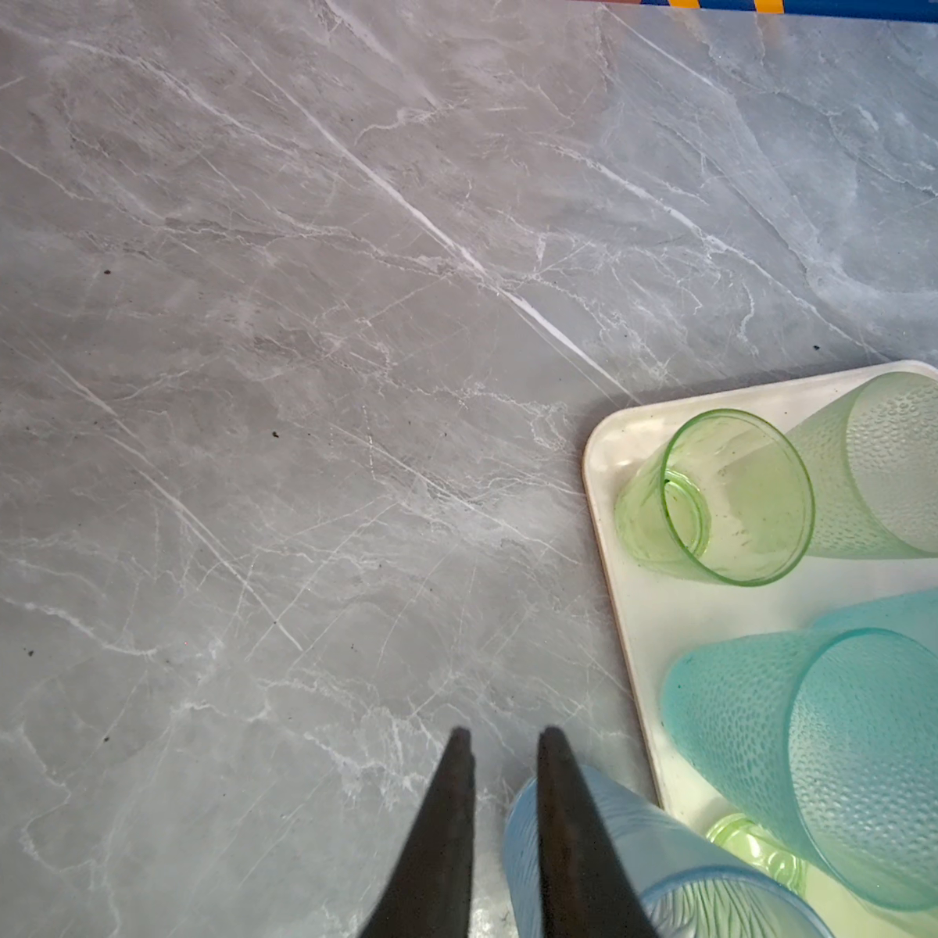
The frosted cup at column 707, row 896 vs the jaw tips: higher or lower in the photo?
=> Lower.
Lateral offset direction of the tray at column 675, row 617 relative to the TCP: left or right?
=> Right.
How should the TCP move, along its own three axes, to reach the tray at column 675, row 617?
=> Right by 3.8 inches / down by 4.6 inches / forward by 6.4 inches.
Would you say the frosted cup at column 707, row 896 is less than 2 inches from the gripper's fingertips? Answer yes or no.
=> No.
